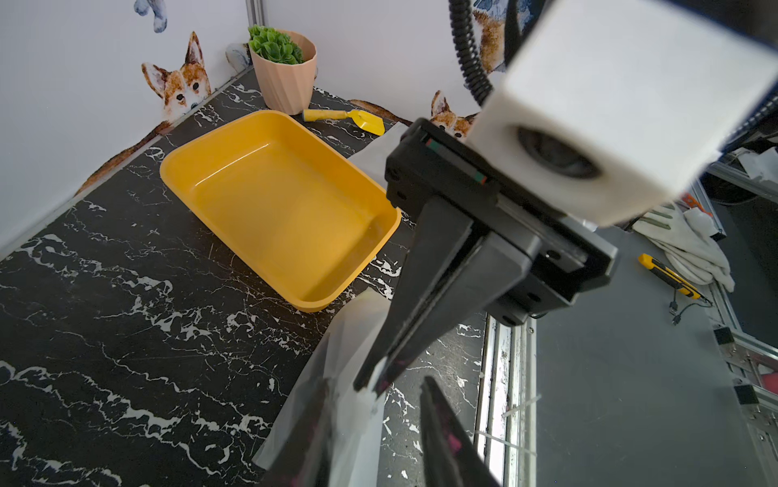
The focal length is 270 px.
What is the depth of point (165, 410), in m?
0.330
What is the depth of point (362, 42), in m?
0.641
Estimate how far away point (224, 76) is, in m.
0.666
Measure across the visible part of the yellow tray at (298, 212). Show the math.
Actual size ≈ 34.4 cm
Opposite edges: (210, 132), (362, 269)
Apparent size = √((362 - 210)² + (269 - 132)²) = 205 px
